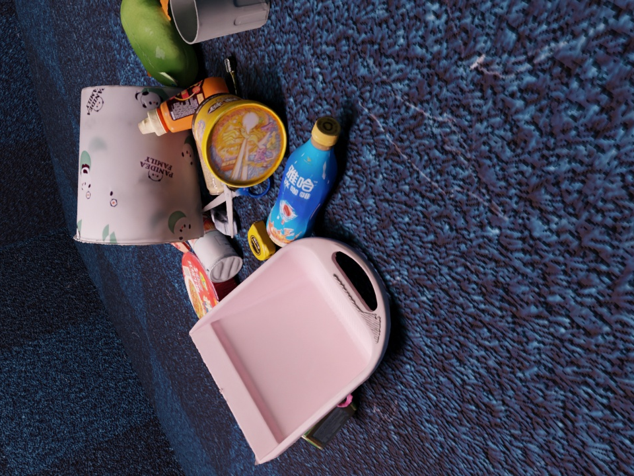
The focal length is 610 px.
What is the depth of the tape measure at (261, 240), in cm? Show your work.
Endpoints: (252, 224), (268, 258)
Real span ~ 6.3 cm
Apparent span = sqrt((268 - 252)**2 + (258 - 224)**2) = 38 px
Depth = focal length * real span / apparent span = 610 * 6.3 / 38 = 101.1 cm
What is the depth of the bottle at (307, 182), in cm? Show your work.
Endpoints: (329, 117), (285, 246)
Real span ~ 17.2 cm
Apparent span = sqrt((329 - 285)**2 + (246 - 117)**2) = 136 px
Depth = focal length * real span / apparent span = 610 * 17.2 / 136 = 77.1 cm
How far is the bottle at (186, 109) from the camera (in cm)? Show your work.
Endpoints: (141, 133), (226, 85)
Real span ~ 15.0 cm
Apparent span = sqrt((226 - 141)**2 + (133 - 85)**2) = 98 px
Depth = focal length * real span / apparent span = 610 * 15.0 / 98 = 93.4 cm
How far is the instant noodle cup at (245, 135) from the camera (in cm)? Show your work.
Endpoints: (194, 137), (287, 137)
Real span ~ 13.1 cm
Apparent span = 287 - 194 = 93 px
Depth = focal length * real span / apparent span = 610 * 13.1 / 93 = 85.9 cm
